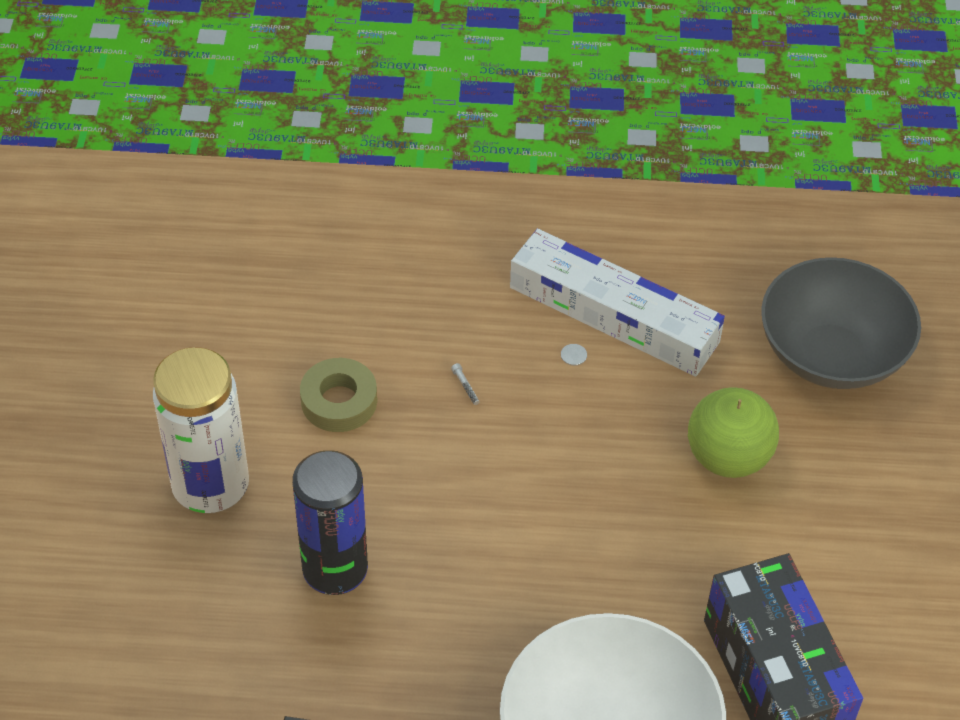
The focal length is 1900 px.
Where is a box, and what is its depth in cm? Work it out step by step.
Position in the image: (616, 302)
Opposite edges: (516, 254), (715, 348)
Span in the image = √((715 - 516)² + (348 - 254)²) = 220 px
True span ≈ 19.5 cm
Distance = focal length × true span / span in the image = 1900 × 19.5 / 220 = 168.4 cm
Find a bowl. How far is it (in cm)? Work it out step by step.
Position in the image: (840, 322)
Opposite edges: (763, 323), (920, 323)
Span in the image = 920 - 763 = 157 px
True span ≈ 13.5 cm
Distance = focal length × true span / span in the image = 1900 × 13.5 / 157 = 163.4 cm
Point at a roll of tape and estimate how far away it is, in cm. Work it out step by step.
Position in the image: (343, 411)
Opposite edges: (300, 395), (376, 395)
Span in the image = 376 - 300 = 76 px
True span ≈ 6.5 cm
Distance = focal length × true span / span in the image = 1900 × 6.5 / 76 = 162.5 cm
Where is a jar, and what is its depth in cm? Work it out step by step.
Position in the image: (201, 429)
Opposite edges: (161, 436), (241, 423)
Span in the image = √((241 - 161)² + (436 - 423)²) = 81 px
True span ≈ 6.3 cm
Distance = focal length × true span / span in the image = 1900 × 6.3 / 81 = 147.8 cm
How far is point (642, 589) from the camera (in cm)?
152.7
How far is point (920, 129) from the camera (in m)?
2.711
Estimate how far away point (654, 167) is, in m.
2.657
